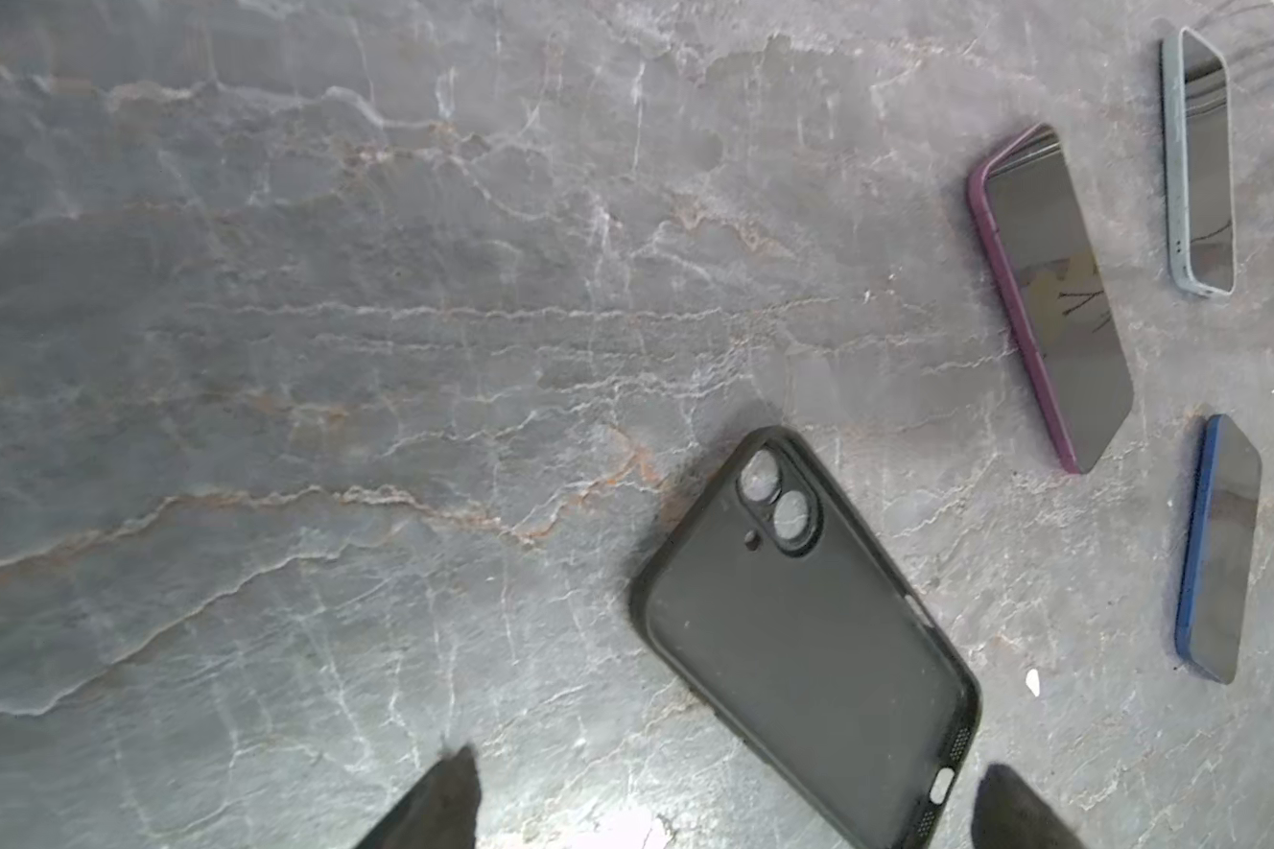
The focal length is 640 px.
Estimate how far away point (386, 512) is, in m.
0.145
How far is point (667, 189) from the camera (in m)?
0.192
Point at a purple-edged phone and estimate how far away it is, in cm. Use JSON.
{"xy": [1022, 193], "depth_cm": 28.2}
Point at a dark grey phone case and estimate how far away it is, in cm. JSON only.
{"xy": [797, 632], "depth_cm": 21.1}
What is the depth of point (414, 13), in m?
0.154
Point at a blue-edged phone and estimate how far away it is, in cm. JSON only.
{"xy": [1214, 592], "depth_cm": 38.4}
